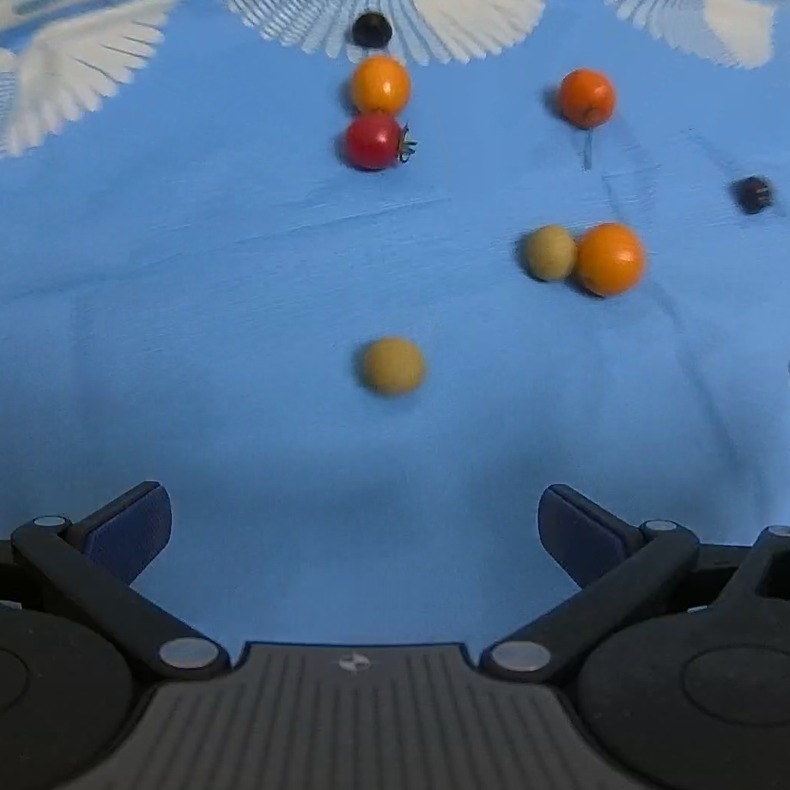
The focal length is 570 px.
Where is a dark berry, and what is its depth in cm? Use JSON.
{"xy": [371, 31], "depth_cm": 32.9}
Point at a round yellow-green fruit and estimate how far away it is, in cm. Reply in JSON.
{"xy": [392, 363], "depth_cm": 24.4}
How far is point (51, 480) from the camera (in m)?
0.23
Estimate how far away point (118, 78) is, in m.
0.32
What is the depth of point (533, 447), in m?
0.25
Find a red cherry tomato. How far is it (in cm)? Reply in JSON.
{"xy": [375, 137], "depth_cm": 28.5}
